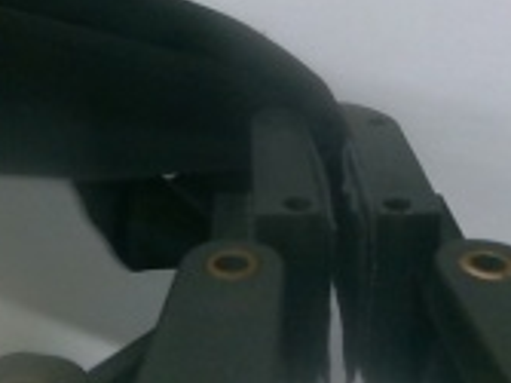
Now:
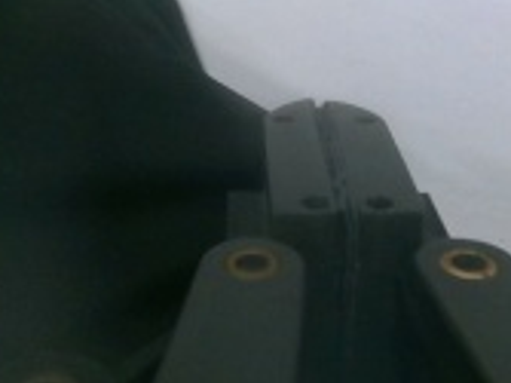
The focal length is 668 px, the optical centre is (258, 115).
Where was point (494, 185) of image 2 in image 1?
[317, 21]
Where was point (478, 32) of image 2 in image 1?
out of view
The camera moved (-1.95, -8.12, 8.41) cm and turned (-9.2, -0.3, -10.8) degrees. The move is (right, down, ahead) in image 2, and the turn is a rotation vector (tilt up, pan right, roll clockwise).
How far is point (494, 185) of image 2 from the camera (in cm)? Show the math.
Same point in image 1: (317, 21)
Lens distortion: small
With the camera's turn undone = (317, 21) rotated by (9.2, 0.3, 10.8) degrees = (350, -78)
Disparity in y = -78 - 185 = -263 px
Pixels from centre = -78 - 115 = -193 px
Depth = (focal length * move down - pixels from centre * move ahead) / disparity = (668 * (-8.12) - (-193) * 8.41) / (-263) = (-5424.16 - (-1623.13)) / (-263) = -3801.03 / (-263) = 14.5 cm
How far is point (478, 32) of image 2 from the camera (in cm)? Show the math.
Same point in image 1: out of view, so can't triangulate
Estimated depth: about 16.8 cm
